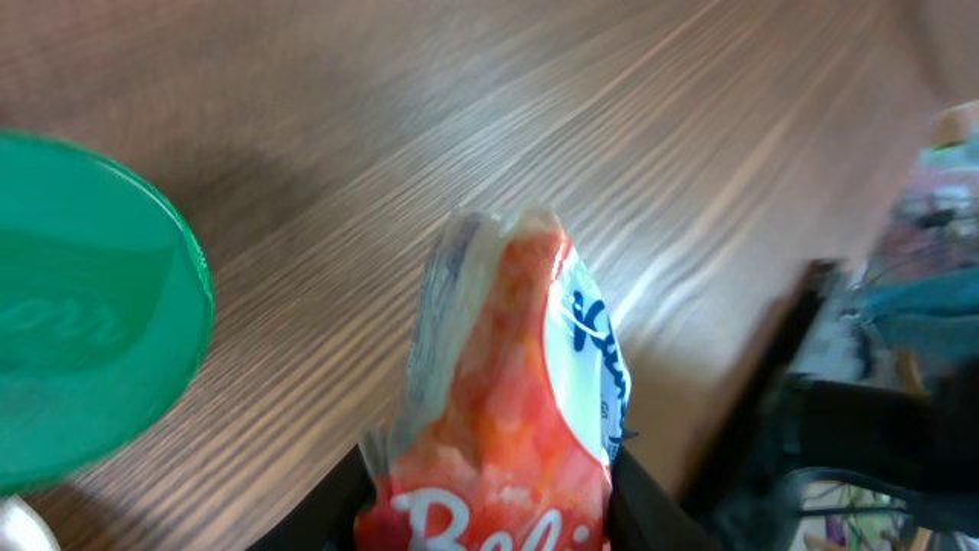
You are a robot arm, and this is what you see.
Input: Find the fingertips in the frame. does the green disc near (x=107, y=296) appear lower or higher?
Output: higher
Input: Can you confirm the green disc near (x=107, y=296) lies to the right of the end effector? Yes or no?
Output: no
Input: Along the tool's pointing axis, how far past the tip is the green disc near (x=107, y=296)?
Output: 1.4 centimeters
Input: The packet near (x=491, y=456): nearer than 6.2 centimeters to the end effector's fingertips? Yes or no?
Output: yes
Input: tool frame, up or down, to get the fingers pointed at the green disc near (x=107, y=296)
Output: up
